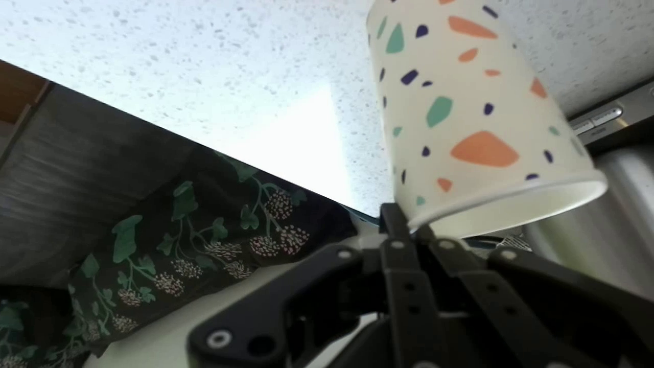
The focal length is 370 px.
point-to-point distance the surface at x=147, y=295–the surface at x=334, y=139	0.916 m
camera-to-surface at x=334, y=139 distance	0.296 m
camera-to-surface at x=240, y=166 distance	0.771 m
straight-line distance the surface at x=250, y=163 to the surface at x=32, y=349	1.557 m
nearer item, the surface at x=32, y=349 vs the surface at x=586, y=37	the surface at x=586, y=37
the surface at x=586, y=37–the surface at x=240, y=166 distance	0.637 m
